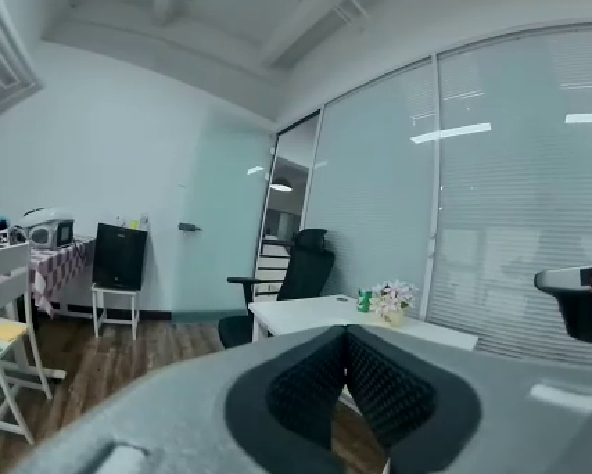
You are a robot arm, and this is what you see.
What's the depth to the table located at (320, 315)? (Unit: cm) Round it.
About 89cm.

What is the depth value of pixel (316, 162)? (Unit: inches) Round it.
About 70in.

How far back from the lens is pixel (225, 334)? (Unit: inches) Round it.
About 51in.

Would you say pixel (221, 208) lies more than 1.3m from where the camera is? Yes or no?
Yes.

